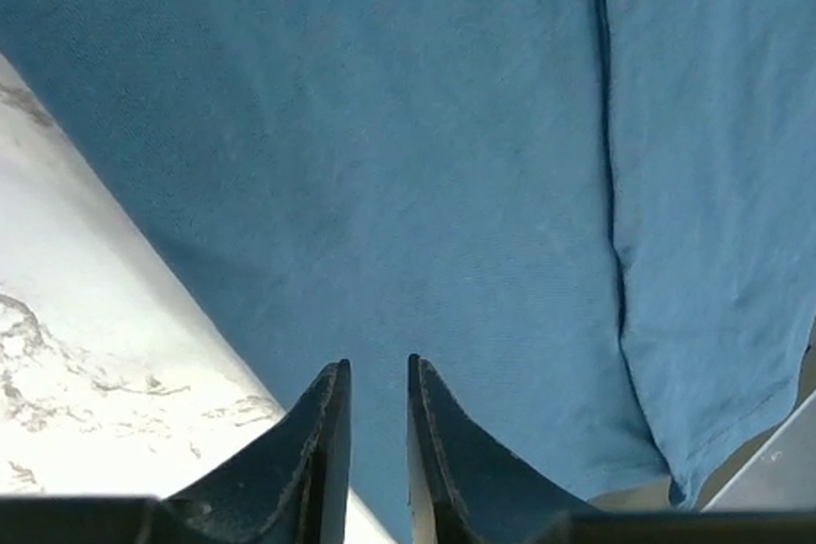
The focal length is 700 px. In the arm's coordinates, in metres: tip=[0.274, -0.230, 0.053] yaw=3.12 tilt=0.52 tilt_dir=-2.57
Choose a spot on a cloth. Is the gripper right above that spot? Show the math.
Cloth: pixel (425, 125)
Spot straight below the gripper: (307, 275)
Gap right in the image ≈ 0.031 m
Gap up in the image ≈ 0.037 m
Image right, in the arm's axes = (cos(yaw), sin(yaw)) = (cos(3.12), sin(3.12)) = (-1.000, 0.022)
Image up, in the arm's axes = (-sin(yaw), cos(yaw)) = (-0.022, -1.000)
Move = gap right × image right + gap up × image up = 0.031 × (-1.000, 0.022) + 0.037 × (-0.022, -1.000) = (-0.032, -0.036) m
New position = tip + move = (0.274, -0.230) + (-0.032, -0.036) = (0.242, -0.266) m
Distance to move = √((-0.032)² + (-0.036)²) = 0.048 m
Lined up (within 0.02 m)? 0.048 ≥ 0.02, so no
